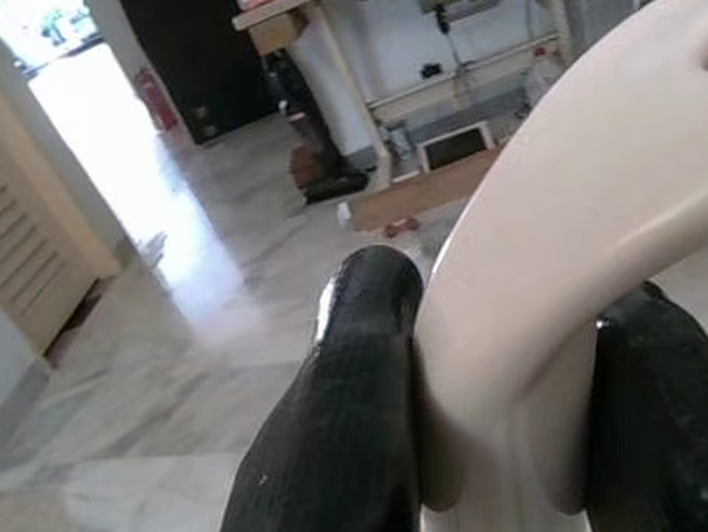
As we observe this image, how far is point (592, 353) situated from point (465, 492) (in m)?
0.020

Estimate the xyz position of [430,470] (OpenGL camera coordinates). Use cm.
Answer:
(0.8, -2.2, -7.3)

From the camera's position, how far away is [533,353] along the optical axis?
0.063 meters

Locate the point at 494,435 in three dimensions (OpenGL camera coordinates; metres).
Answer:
(0.014, -0.017, -0.069)

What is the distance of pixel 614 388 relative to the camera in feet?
0.233

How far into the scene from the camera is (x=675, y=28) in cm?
6.5

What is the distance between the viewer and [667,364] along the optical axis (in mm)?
67

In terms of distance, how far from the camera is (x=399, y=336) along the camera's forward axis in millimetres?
74

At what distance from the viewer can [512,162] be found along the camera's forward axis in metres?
0.066

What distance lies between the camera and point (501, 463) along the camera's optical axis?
7.2 cm

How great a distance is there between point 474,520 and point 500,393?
19 mm

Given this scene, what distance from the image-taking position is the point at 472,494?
7.3 centimetres

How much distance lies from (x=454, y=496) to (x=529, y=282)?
27mm

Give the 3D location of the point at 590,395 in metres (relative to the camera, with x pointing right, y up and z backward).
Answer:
(0.026, -0.014, -0.074)

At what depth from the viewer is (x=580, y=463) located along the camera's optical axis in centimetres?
7.7
